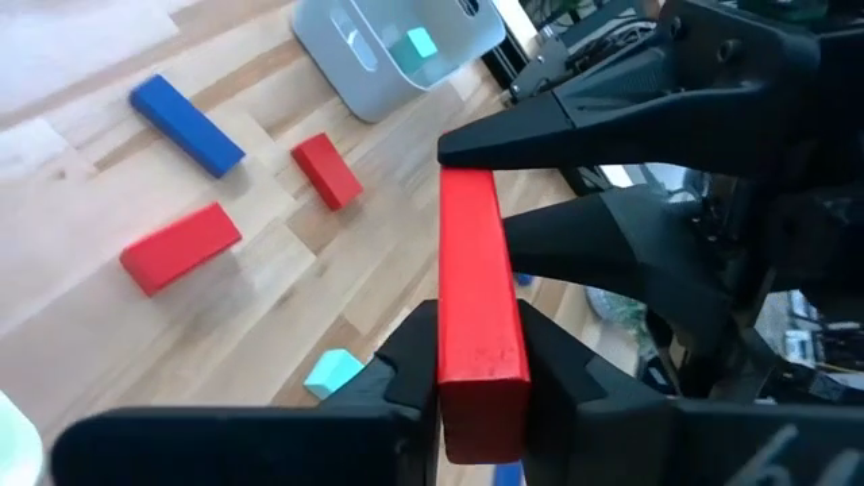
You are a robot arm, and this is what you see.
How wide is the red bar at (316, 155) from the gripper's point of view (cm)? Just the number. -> 3.2
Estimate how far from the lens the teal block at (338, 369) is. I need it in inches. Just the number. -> 12.3
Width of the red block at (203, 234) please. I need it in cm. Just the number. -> 2.9
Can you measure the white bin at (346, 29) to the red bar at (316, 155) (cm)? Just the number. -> 10.6
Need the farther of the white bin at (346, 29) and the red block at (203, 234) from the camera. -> white bin
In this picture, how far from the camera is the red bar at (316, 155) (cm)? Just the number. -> 36.0
